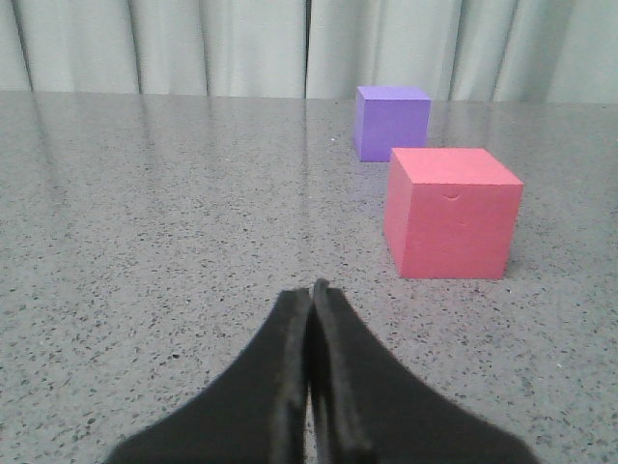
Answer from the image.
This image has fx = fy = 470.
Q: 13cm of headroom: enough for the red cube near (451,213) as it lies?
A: Yes.
